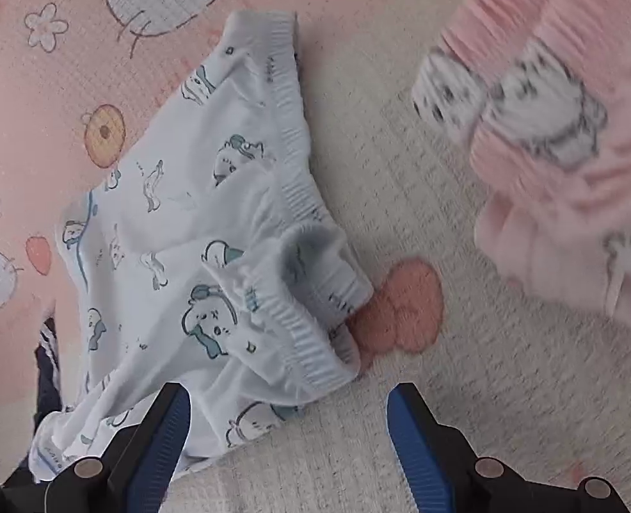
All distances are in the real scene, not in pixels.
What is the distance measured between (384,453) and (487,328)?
5.9 centimetres

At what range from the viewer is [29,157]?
1.454 feet

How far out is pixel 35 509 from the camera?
0.053m

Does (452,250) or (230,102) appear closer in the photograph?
(452,250)

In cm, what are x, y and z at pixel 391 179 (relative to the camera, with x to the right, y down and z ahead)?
(3.0, -3.1, 15.5)

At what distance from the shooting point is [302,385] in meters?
0.146

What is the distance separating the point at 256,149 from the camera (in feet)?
0.647

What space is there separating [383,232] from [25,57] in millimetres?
525

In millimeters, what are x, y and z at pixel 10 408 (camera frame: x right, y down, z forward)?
(-482, 238, 454)

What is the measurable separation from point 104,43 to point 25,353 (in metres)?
0.498

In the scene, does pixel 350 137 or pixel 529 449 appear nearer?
pixel 529 449

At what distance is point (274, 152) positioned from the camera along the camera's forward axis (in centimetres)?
19.1

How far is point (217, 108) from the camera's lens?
0.710 ft

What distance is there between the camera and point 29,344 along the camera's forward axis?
1.716 feet

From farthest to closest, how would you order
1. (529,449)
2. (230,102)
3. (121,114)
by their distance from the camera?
(121,114) → (230,102) → (529,449)

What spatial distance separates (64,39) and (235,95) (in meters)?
0.339

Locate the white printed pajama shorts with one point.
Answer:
(217, 263)

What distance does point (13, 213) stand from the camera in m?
0.489
